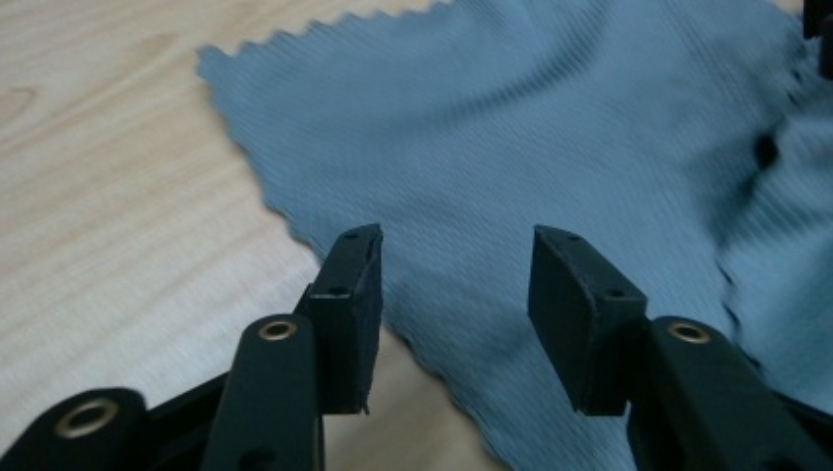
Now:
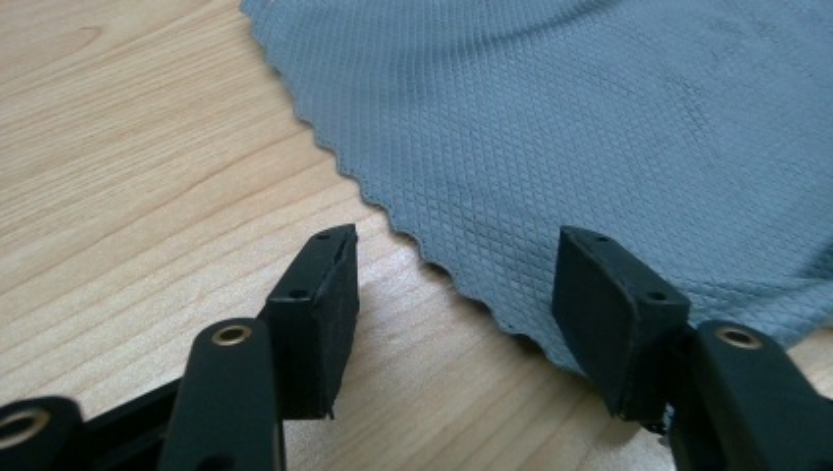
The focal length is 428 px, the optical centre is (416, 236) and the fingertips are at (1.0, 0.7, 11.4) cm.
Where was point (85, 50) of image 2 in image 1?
[19, 120]
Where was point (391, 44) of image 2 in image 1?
[362, 105]
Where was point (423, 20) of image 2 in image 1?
[395, 77]
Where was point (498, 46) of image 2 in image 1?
[473, 111]
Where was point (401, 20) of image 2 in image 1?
[372, 77]
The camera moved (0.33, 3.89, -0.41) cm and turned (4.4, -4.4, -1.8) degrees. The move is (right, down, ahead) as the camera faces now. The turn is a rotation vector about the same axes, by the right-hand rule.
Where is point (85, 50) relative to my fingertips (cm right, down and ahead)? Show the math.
Same point in image 1: (19, 120)
Lens distortion: small
Without the rotation = (19, 120) rotated by (-4.4, 4.4, 1.8) degrees = (85, 150)
Disparity in y = 150 − 50 = 100 px
Pixels from centre = 150 − 236 = -86 px
Depth = (focal length × move down − pixels from centre × move ahead) ÷ disparity = (428 × 3.89 − (-86) × (-0.41)) ÷ 100 = (1664.92 − 35.26) ÷ 100 = 1629.66 ÷ 100 = 16.3 cm
Right of the camera ≈ -12.8 cm
Down from the camera ≈ -7.1 cm
From the fingertips = (right, down, depth) − fingertips = (-12.8, -7.1, 16.3) − (1.0, 0.7, 11.4) = (-13.8, -7.8, 4.9) cm
Between the fingers? no
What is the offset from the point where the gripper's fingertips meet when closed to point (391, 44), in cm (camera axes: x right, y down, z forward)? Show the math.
Same point in image 1: (362, 105)
Lens distortion: small
Without the rotation = (362, 105) rotated by (-4.4, 4.4, 1.8) degrees = (399, 140)
Disparity in y = 140 − 44 = 96 px
Pixels from centre = 140 − 236 = -96 px
Depth = (focal length × move down − pixels from centre × move ahead) ÷ disparity = (428 × 3.89 − (-96) × (-0.41)) ÷ 96 = (1664.92 − 39.36) ÷ 96 = 1625.56 ÷ 96 = 16.9 cm
Right of the camera = (x − centre x) × depth ÷ focal length = (391 − 416) × 16.9 ÷ 428 = -1.0 cm
Down from the camera = (y − centre y) × depth ÷ focal length = (44 − 236) × 16.9 ÷ 428 = -7.6 cm
From the fingertips = (right, down, depth) − fingertips = (-1.0, -7.6, 16.9) − (1.0, 0.7, 11.4) = (-2.0, -8.3, 5.5) cm
Between the fingers? no
